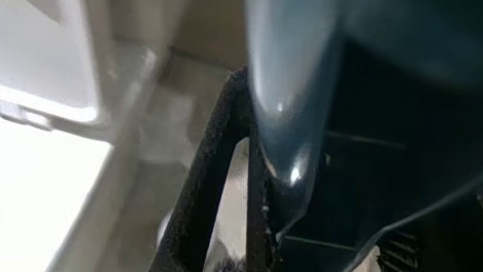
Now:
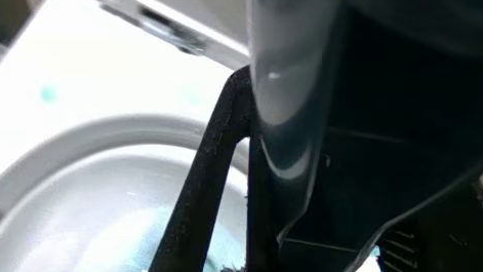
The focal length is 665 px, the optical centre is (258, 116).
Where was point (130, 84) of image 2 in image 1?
out of view
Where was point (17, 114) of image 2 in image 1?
out of view
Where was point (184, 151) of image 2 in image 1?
out of view
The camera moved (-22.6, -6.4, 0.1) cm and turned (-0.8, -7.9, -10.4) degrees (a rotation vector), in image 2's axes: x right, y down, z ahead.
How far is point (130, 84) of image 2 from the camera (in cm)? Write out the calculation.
Same point in image 1: out of view, so can't triangulate
Depth ≈ 54.9 cm
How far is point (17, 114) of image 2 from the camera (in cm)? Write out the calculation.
Same point in image 1: out of view, so can't triangulate
Depth ≈ 53.4 cm
